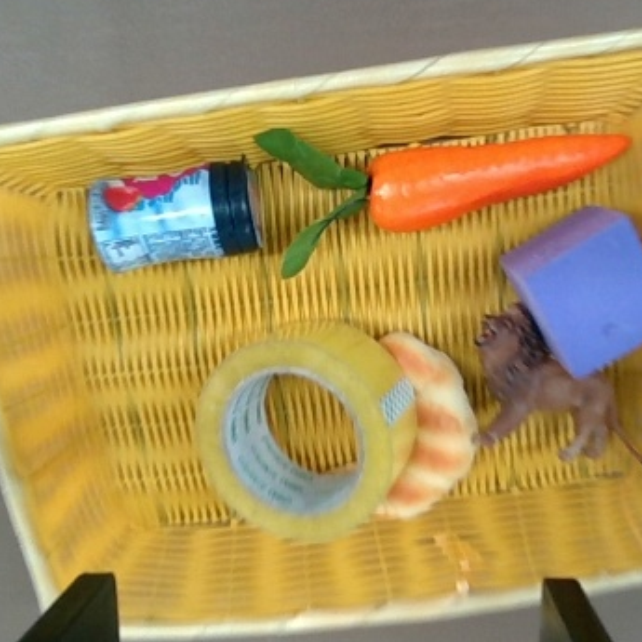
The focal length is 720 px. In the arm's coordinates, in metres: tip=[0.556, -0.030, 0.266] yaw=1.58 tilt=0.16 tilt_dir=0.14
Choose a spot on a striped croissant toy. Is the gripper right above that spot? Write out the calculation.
Striped croissant toy: at (434, 421)
Spot straight below the gripper: (350, 326)
Offset right in the picture ≈ 0.046 m
Offset up in the picture ≈ -0.054 m
Picture right, in the arm's axes = (cos(yaw), sin(yaw)) = (cos(1.58), sin(1.58)) = (-0.009, 1.000)
Picture up, in the arm's axes = (-sin(yaw), cos(yaw)) = (-1.000, -0.009)
Move = offset right × picture right + offset up × picture up = 0.046 × (-0.009, 1.000) + (-0.054) × (-1.000, -0.009) = (0.054, 0.046) m
New position = tip + move = (0.556, -0.030) + (0.054, 0.046) = (0.610, 0.016) m
Length of the move = √(0.054² + 0.046²) = 0.071 m
Lined up (within 0.02 m)? 0.071 ≥ 0.02, so no
